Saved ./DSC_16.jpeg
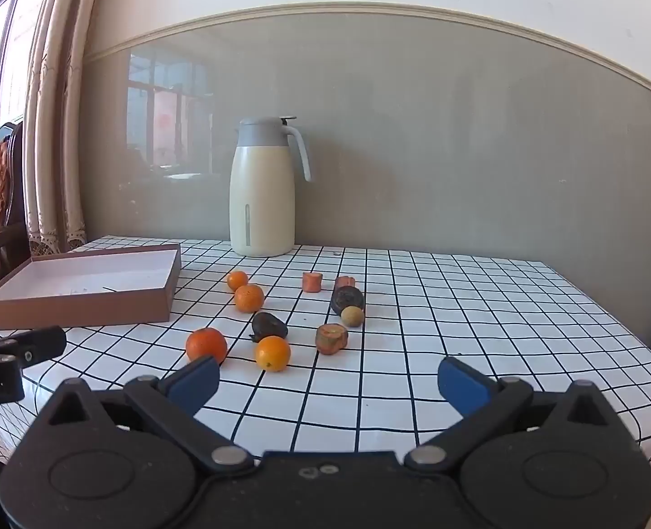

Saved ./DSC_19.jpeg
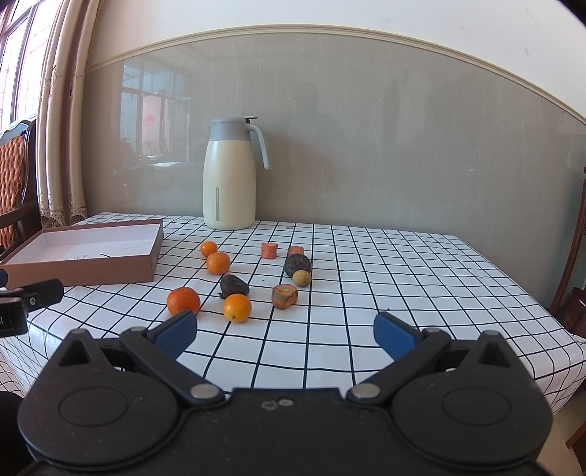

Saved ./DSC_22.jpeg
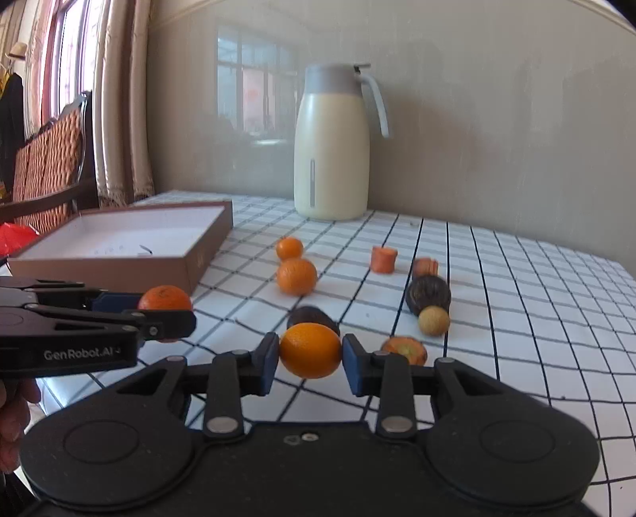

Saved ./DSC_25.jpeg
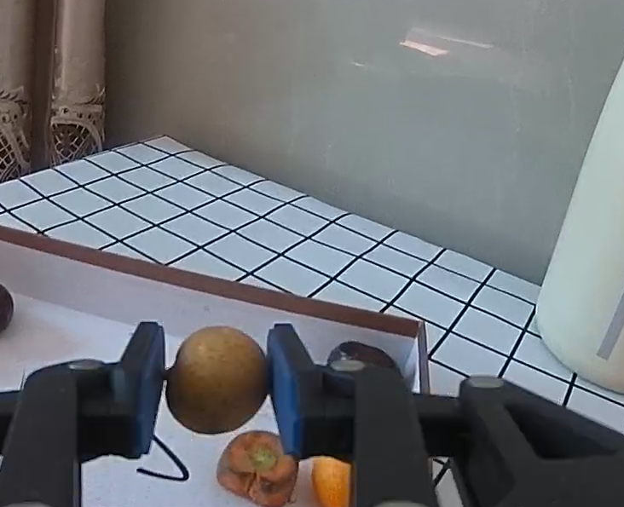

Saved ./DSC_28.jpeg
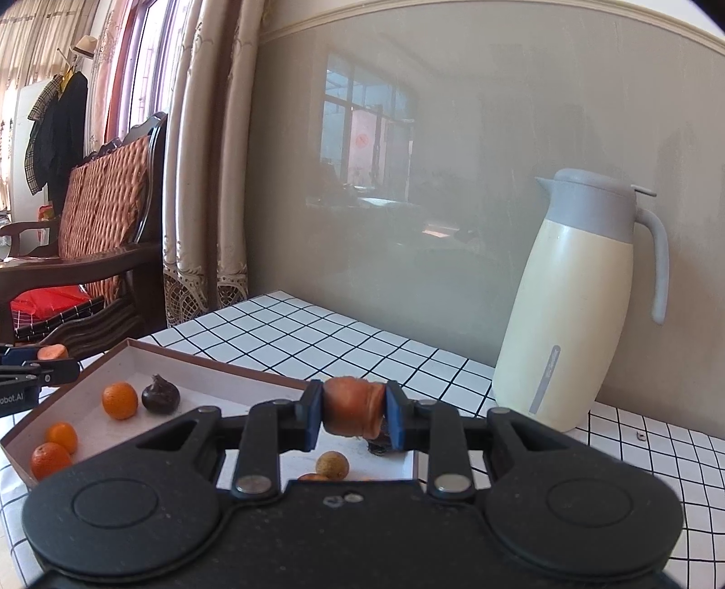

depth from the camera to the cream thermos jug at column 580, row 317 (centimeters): 26.8
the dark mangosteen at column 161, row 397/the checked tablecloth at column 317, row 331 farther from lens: checked tablecloth
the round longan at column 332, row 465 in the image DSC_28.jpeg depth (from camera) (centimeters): 24.3
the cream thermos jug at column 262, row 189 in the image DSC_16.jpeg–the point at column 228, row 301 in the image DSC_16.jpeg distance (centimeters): 24.7
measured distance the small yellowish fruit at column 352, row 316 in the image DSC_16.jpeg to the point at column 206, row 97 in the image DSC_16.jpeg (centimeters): 64.2
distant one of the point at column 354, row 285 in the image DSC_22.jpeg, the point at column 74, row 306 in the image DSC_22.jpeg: point at column 354, row 285 in the image DSC_22.jpeg
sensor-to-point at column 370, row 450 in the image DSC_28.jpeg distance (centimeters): 28.6
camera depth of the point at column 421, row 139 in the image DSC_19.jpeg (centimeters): 65.0
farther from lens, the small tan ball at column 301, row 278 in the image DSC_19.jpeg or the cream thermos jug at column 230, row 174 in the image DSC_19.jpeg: cream thermos jug
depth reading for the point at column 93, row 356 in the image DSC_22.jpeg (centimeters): 10.1
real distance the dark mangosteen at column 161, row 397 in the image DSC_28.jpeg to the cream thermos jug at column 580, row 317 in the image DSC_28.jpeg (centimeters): 41.4
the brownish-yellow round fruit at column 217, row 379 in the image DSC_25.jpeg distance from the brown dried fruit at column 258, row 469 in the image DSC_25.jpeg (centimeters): 16.1
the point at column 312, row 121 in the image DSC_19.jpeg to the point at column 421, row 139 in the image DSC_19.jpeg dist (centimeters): 30.9
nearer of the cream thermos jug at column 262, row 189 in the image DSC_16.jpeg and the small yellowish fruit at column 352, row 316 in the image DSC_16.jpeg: small yellowish fruit
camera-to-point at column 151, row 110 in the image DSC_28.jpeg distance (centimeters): 108.6
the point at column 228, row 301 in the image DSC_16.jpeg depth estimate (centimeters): 46.8
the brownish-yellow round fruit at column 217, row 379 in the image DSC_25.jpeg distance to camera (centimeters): 12.5
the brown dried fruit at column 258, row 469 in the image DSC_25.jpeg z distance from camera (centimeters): 27.0
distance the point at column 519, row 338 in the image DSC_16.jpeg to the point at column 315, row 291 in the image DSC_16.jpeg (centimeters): 30.2
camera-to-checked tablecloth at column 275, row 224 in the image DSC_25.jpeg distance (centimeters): 53.7
